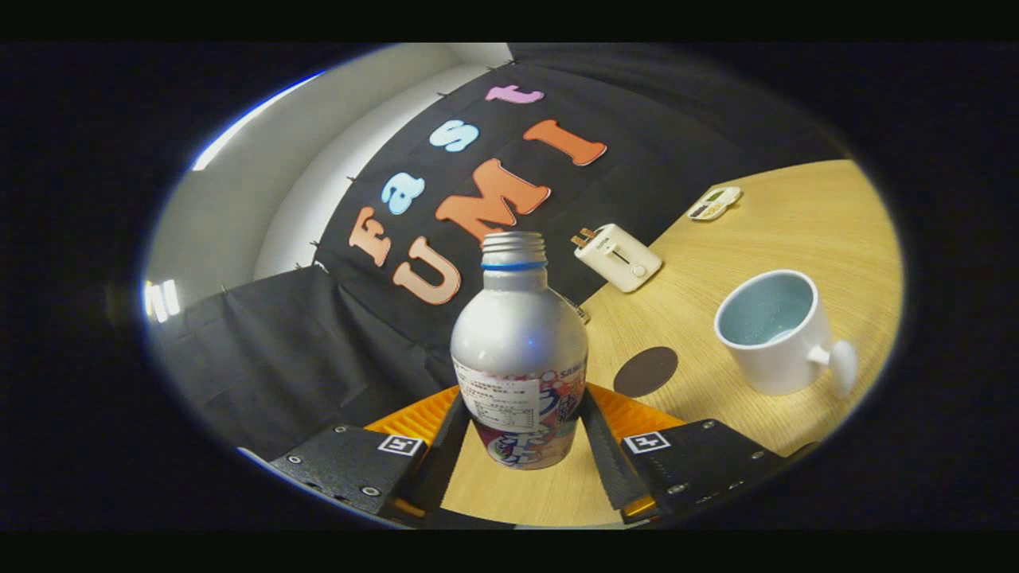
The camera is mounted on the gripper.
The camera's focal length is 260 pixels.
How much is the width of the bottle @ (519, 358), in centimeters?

5.8 cm

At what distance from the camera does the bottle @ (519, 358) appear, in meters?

0.094 m

